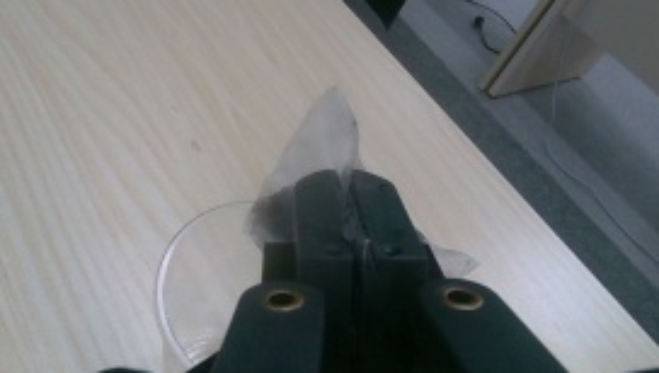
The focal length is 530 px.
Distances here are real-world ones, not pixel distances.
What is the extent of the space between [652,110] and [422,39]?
35.83 inches

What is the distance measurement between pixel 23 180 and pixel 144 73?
4.36 inches

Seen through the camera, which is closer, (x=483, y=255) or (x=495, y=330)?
(x=495, y=330)

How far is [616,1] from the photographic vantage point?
4.380 feet

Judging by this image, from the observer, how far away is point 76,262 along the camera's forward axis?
0.789ft

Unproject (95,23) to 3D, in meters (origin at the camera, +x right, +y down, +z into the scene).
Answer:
(-0.161, -0.113, 0.348)

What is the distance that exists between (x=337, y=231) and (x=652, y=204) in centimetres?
182.4

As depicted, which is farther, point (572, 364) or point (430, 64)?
point (430, 64)

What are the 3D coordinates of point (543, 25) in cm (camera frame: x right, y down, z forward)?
(58.5, -44.3, 148.2)

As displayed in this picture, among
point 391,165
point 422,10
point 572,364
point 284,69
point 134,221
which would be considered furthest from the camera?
point 422,10

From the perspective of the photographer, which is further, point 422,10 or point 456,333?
point 422,10

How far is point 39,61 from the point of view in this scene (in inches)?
12.15

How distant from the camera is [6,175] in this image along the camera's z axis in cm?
25.4

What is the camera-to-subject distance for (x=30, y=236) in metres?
0.24

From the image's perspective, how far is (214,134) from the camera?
322mm

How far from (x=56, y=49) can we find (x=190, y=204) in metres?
0.14

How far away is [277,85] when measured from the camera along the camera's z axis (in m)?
0.37

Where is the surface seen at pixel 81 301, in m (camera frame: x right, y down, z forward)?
(-0.113, 0.052, 0.230)

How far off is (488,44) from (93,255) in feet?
6.11

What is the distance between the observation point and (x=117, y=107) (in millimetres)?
308

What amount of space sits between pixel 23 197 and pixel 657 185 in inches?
73.81

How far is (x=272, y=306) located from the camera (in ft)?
0.24

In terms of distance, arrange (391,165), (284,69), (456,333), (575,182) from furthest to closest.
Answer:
1. (575,182)
2. (284,69)
3. (391,165)
4. (456,333)
